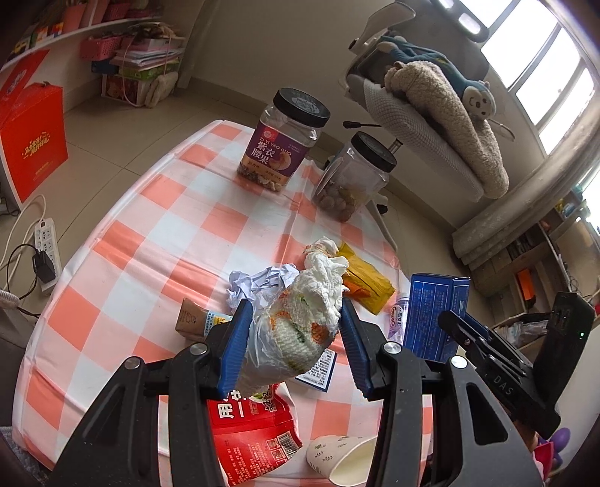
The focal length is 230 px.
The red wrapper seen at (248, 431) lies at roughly 16.0 cm from the camera.
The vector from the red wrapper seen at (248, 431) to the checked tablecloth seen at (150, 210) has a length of 29.8 cm.
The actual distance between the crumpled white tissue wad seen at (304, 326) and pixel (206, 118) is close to 113.0 cm.
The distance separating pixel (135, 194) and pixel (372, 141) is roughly 41.3 cm.
